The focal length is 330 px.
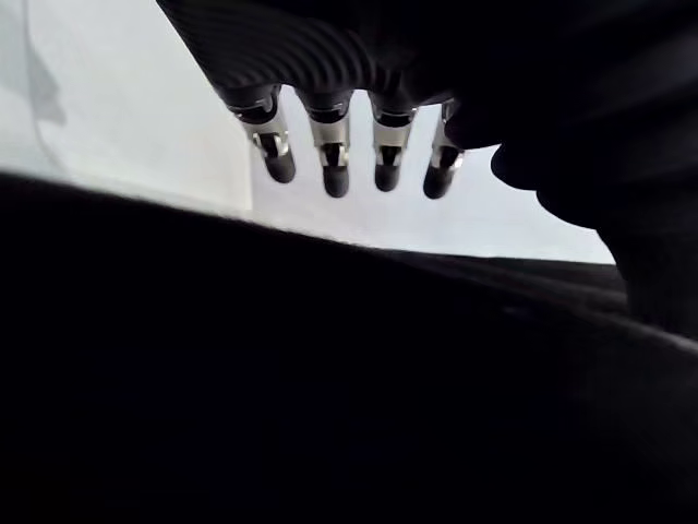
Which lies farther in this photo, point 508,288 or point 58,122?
point 58,122

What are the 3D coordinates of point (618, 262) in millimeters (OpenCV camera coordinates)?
(52, -2, 65)

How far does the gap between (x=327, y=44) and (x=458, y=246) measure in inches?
23.53

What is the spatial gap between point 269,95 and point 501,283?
0.266 ft

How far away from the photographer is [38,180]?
0.12 metres

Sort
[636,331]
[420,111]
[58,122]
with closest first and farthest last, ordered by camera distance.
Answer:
[636,331]
[58,122]
[420,111]

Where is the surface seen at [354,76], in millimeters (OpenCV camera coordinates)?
(0, -41, 70)

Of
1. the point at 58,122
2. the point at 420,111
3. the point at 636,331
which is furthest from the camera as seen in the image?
the point at 420,111

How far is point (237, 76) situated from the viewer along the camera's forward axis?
0.08 meters

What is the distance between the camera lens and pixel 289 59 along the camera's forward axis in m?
0.07

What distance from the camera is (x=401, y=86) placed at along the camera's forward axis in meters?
0.07

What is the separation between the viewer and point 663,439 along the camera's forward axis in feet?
0.13

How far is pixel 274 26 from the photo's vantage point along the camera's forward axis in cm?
6.2

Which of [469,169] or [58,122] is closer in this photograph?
[58,122]

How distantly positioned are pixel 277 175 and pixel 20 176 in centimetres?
9.8

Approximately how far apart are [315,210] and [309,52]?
517mm

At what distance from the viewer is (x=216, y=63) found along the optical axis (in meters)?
0.07

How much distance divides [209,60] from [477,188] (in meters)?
0.61

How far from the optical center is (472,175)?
0.61 m

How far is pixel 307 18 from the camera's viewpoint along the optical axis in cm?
5.9

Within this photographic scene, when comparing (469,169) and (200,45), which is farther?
(469,169)

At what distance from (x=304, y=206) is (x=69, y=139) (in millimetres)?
431

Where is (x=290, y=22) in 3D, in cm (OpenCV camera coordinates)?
(-1.2, -4.6, 6.1)
